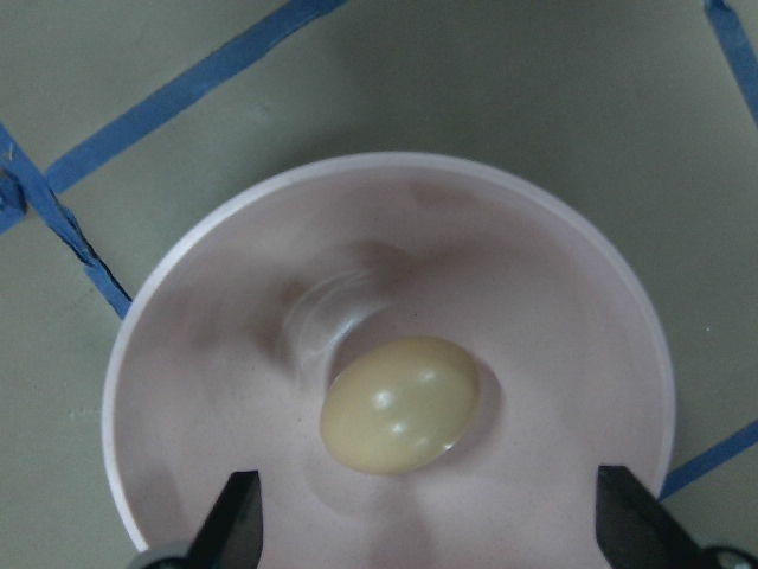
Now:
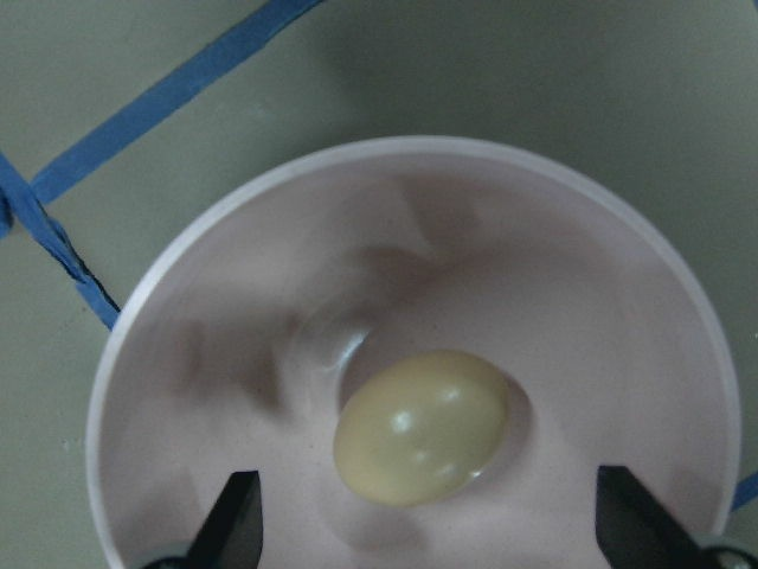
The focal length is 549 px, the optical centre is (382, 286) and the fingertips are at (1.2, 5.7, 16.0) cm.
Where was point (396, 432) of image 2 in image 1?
[377, 408]
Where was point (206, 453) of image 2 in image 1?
[204, 422]
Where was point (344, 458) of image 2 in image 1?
[328, 430]
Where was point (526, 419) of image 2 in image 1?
[496, 399]
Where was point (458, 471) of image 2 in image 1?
[432, 443]
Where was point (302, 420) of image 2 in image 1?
[292, 396]
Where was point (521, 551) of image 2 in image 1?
[487, 516]
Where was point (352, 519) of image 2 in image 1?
[335, 486]
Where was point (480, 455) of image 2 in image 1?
[452, 430]
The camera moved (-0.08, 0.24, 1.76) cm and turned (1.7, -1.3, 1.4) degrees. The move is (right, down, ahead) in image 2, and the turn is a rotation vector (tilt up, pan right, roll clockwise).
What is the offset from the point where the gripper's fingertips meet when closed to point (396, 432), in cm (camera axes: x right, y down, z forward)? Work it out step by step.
Same point in image 1: (377, 408)
Lens distortion: small
Without the rotation = (377, 408) rotated by (-1.7, 1.3, -1.4) degrees = (393, 425)
Shift in y = 425 - 432 = -7 px, too small to triangulate
Estimated depth ~ 16.1 cm
Right of the camera = (x - centre x) * depth / focal length = (396 - 382) * 16.1 / 549 = 0.4 cm
Down from the camera = (y - centre y) * depth / focal length = (432 - 286) * 16.1 / 549 = 4.3 cm
Offset = (right, down, depth) - fingertips = (0.4, 4.3, 16.1) - (1.2, 5.7, 16.0) = (-0.8, -1.4, 0.1) cm
Would closing now pinch that exact spot? maybe
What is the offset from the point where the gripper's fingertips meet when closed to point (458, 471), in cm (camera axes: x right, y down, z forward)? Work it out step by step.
Same point in image 1: (432, 443)
Lens distortion: small, but there's too little parallax to triangulate reliably
Estimated depth ~ 16.3 cm
Right of the camera = (x - centre x) * depth / focal length = (458 - 382) * 16.3 / 549 = 2.3 cm
Down from the camera = (y - centre y) * depth / focal length = (471 - 286) * 16.3 / 549 = 5.5 cm
Offset = (right, down, depth) - fingertips = (2.3, 5.5, 16.3) - (1.2, 5.7, 16.0) = (1.1, -0.2, 0.3) cm
Would closing now pinch that exact spot? yes
